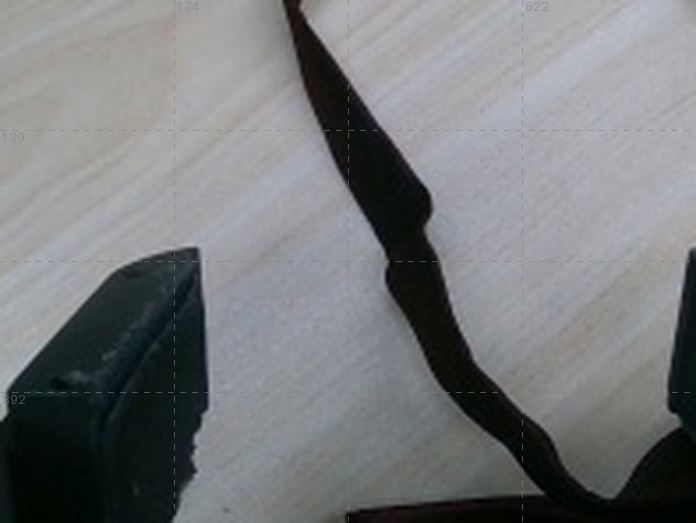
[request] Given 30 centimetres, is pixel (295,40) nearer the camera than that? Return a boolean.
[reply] true
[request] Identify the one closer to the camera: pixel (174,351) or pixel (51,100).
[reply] pixel (174,351)
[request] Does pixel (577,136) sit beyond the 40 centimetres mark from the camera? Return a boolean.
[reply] false
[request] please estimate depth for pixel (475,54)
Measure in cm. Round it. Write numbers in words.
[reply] sixteen centimetres
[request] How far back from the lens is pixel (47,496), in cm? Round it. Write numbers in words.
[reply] seven centimetres
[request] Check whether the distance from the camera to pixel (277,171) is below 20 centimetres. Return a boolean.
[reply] true
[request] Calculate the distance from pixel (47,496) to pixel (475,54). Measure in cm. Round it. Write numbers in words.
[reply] thirteen centimetres
